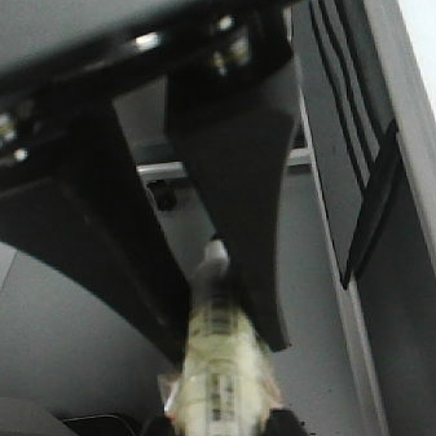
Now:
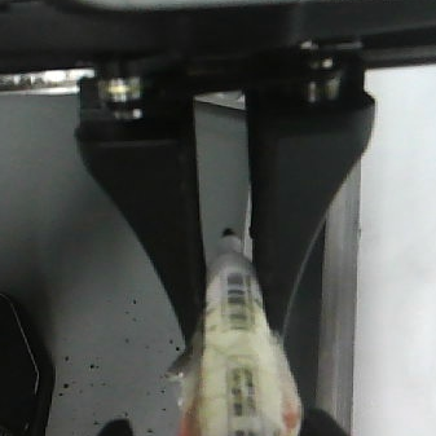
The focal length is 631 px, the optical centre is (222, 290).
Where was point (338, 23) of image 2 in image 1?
moved
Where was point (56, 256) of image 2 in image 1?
[157, 364]
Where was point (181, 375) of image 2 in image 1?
moved
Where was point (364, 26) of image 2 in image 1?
moved
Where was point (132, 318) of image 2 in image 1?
hidden
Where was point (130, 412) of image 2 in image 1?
out of view
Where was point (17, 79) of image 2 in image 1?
moved
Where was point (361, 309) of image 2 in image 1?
out of view
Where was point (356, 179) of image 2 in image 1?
out of view
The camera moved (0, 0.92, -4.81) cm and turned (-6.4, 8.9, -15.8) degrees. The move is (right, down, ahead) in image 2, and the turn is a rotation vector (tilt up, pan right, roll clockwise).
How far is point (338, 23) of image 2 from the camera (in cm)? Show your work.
In image 1: it moved, so can't triangulate
Depth by eye ≈ 12.4 cm
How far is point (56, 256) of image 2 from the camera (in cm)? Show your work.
In image 1: (157, 364)
Lens distortion: small
With the camera's turn undone = (157, 364) rotated by (6.4, -8.9, 15.8) degrees = (49, 260)
Shift in x = 49 − 56 = -7 px, too small to triangulate
Depth by eye ≈ 118.9 cm
